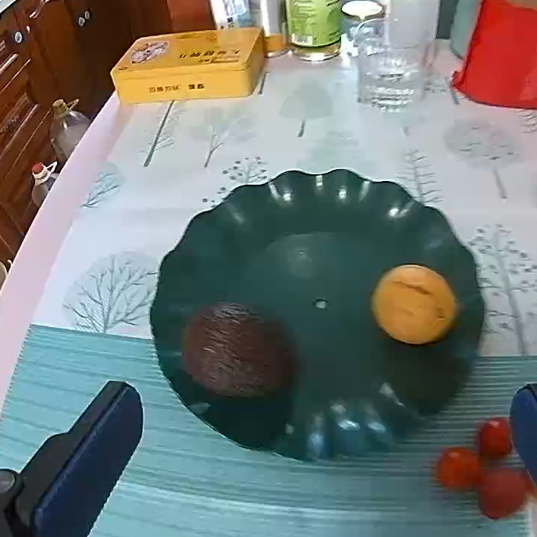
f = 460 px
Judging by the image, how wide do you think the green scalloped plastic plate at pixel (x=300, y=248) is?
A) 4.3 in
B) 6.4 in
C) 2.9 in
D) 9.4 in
D) 9.4 in
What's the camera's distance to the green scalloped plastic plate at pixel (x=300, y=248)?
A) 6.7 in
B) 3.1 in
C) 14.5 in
C) 14.5 in
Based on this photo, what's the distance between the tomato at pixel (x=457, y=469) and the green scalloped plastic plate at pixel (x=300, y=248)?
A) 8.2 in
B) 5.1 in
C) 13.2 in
A) 8.2 in
